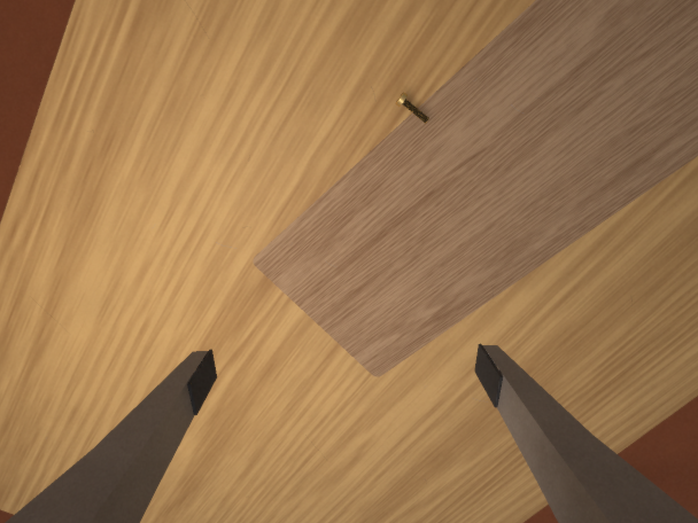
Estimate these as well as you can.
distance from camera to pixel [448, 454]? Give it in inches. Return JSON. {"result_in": 17.2}
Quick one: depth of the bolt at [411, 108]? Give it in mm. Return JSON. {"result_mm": 276}
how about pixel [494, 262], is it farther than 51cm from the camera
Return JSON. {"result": false}
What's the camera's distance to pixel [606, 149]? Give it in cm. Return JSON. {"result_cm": 29.2}
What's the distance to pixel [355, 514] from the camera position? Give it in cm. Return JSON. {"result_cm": 48.4}
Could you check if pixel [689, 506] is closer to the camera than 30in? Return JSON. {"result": false}
